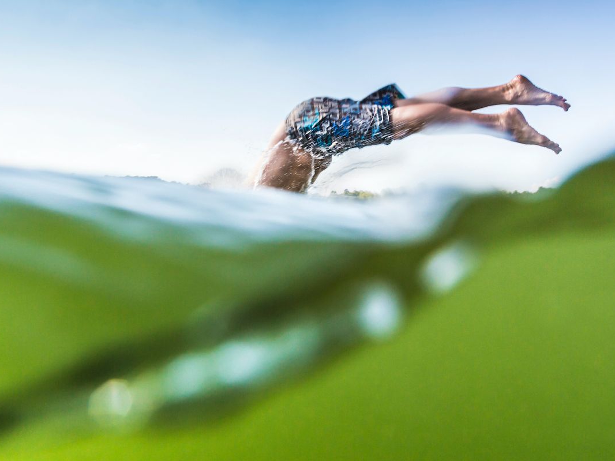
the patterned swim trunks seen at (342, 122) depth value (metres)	2.09
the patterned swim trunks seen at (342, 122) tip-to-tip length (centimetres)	46
